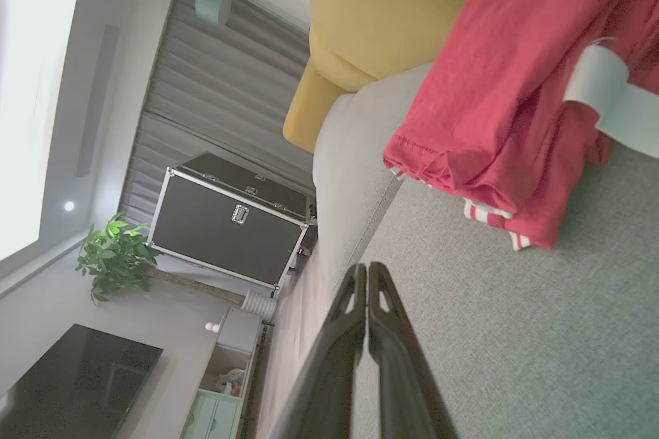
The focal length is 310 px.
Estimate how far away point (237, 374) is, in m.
2.68
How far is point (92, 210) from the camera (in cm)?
346.8
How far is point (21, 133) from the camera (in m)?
2.25
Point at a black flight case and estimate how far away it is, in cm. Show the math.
Position in the image: (230, 223)
Endpoints: (161, 193), (299, 244)
Span in the image = √((299 - 161)² + (244 - 193)²) = 147 px
Physical span ≈ 115.9 cm
Depth = focal length × physical span / span in the image = 310 × 115.9 / 147 = 244.4 cm
